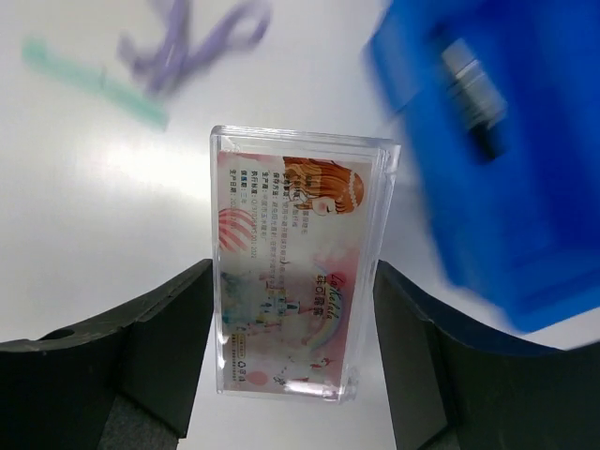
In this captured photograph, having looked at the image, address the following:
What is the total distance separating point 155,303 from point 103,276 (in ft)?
0.659

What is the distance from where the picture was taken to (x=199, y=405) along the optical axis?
272 millimetres

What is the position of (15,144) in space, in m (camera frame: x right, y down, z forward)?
(-0.208, -0.055, 0.258)

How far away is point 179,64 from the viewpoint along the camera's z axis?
0.260m

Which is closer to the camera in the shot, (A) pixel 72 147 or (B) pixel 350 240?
(B) pixel 350 240

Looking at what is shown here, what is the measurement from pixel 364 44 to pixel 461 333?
0.242 m

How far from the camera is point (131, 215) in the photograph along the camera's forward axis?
0.264 meters

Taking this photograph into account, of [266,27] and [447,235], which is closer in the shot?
[447,235]

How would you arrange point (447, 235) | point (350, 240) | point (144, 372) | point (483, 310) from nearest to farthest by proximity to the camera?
point (144, 372)
point (350, 240)
point (447, 235)
point (483, 310)

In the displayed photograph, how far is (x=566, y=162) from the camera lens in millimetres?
232

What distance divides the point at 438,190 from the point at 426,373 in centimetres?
15.1

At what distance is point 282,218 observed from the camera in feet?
0.406

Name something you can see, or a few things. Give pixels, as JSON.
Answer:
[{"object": "clear pinkish packet", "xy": [297, 281]}]

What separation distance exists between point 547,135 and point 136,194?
285 millimetres

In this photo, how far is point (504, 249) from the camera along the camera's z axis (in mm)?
272

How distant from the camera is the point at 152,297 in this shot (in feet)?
0.333

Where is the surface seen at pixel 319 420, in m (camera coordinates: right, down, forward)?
(0.008, 0.150, 0.277)

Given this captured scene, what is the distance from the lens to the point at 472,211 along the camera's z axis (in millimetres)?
190
